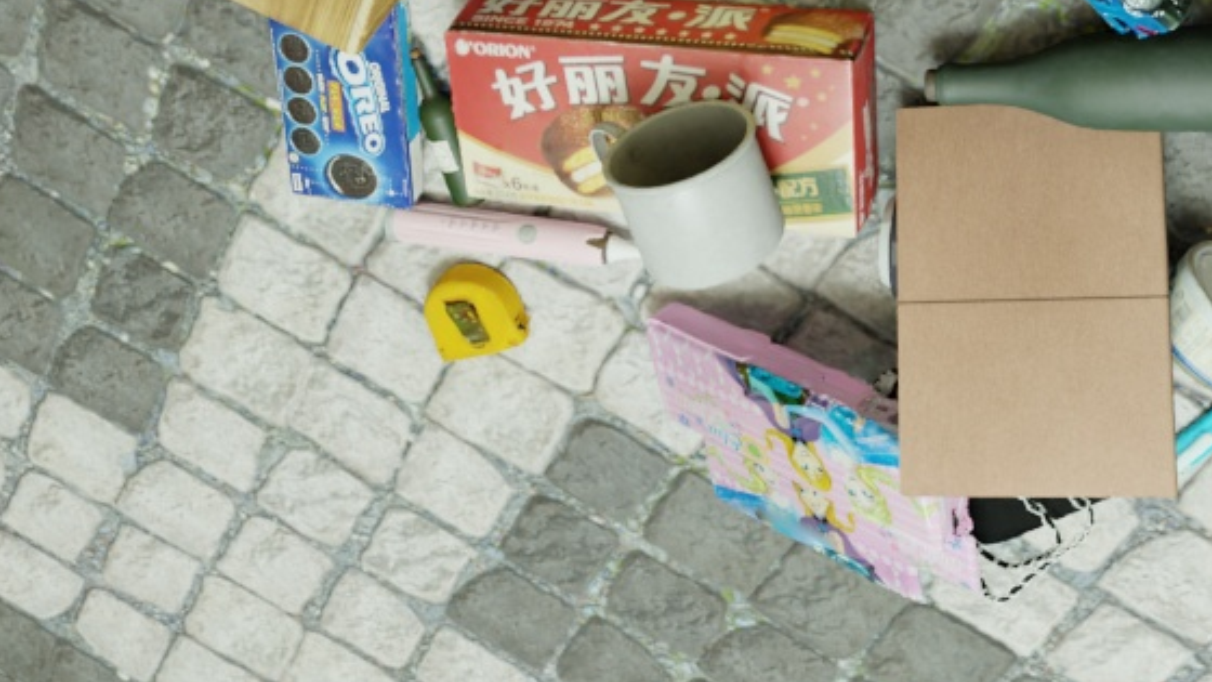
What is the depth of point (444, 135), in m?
1.181
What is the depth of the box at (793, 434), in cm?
117.1
